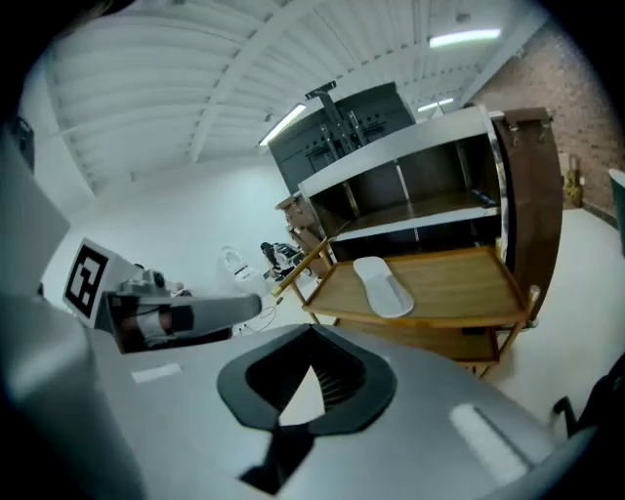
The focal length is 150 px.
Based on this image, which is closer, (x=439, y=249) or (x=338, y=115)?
(x=439, y=249)

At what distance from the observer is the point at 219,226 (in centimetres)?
229.9

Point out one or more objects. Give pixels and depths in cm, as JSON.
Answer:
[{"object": "slipper", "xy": [382, 286], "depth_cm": 39.9}]

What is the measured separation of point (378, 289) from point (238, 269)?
2.308 m

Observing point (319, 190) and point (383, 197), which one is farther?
point (383, 197)

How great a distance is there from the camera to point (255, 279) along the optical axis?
83.10 inches

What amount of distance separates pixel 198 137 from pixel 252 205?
159.6cm

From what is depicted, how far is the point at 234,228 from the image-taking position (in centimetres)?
249.3

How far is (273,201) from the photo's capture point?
3.216 m

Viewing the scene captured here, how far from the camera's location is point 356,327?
1.948 feet

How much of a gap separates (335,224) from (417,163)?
1.984 ft

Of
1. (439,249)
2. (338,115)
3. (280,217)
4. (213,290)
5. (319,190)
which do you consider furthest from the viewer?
(280,217)

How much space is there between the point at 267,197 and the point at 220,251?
5.140ft

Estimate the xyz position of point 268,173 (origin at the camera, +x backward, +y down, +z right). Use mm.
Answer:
(-3246, -1852, -1097)

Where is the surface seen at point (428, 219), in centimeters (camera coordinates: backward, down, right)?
(-45.6, -11.3, 42.1)

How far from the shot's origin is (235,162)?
269.4 centimetres

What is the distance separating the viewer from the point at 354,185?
972 mm

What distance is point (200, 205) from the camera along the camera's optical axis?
211.2cm
